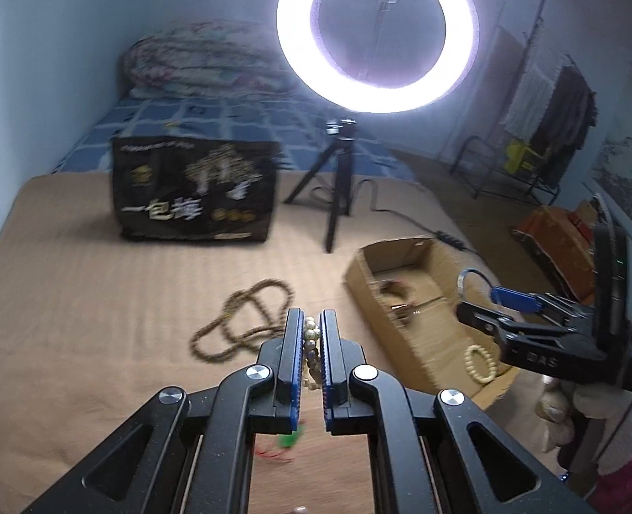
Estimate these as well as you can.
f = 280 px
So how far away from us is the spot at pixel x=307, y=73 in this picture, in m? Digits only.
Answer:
0.294
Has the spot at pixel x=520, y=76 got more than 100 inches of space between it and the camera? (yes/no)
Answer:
No
